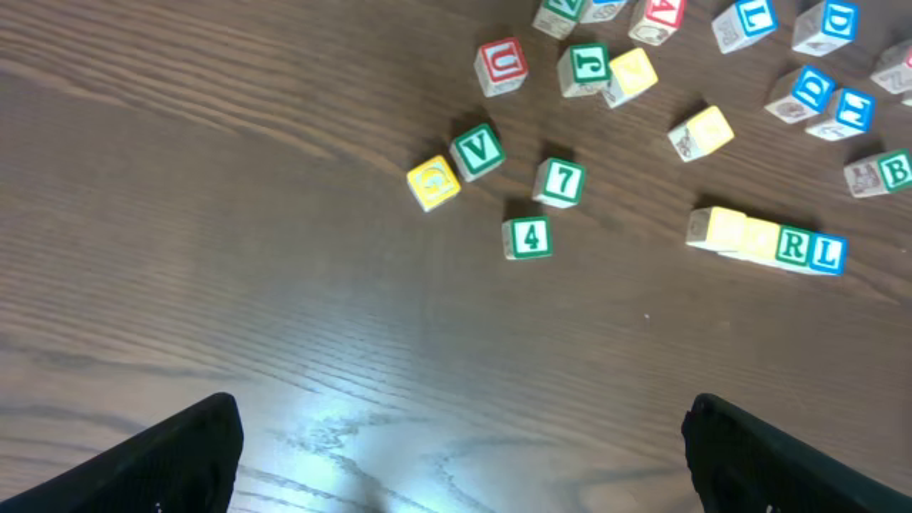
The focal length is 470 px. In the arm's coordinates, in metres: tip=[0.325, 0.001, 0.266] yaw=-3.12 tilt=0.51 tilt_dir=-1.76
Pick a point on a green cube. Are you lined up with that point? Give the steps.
Green cube: pixel (476, 150)
Spot straight below the gripper: (416, 312)
Gap right in the picture ≈ 0.042 m
Gap up in the picture ≈ 0.122 m
Picture right, in the arm's axes = (cos(yaw), sin(yaw)) = (cos(-3.12), sin(-3.12)) = (-1.000, -0.022)
Picture up, in the arm's axes = (-sin(yaw), cos(yaw)) = (0.022, -1.000)
Move = gap right × picture right + gap up × picture up = 0.042 × (-1.000, -0.022) + 0.122 × (0.022, -1.000) = (-0.039, -0.123) m
Goal = tip + move = (0.325, 0.001) + (-0.039, -0.123) = (0.286, -0.122) m
Length of the move = √((-0.039)² + (-0.123)²) = 0.129 m
Lined up (within 0.02 m)? 0.129 ≥ 0.02, so no
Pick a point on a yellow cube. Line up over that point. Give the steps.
Yellow cube: pixel (435, 187)
Spot straight below the gripper: (416, 312)
Gap right in the picture ≈ 0.011 m
Gap up in the picture ≈ 0.094 m
Picture right, in the arm's axes = (cos(yaw), sin(yaw)) = (cos(-3.12), sin(-3.12)) = (-1.000, -0.022)
Picture up, in the arm's axes = (-sin(yaw), cos(yaw)) = (0.022, -1.000)
Move = gap right × picture right + gap up × picture up = 0.011 × (-1.000, -0.022) + 0.094 × (0.022, -1.000) = (-0.009, -0.094) m
Goal = tip + move = (0.325, 0.001) + (-0.009, -0.094) = (0.316, -0.093) m
Length of the move = √((-0.009)² + (-0.094)²) = 0.094 m
Lined up already (within 0.02 m)? 0.094 ≥ 0.02, so no
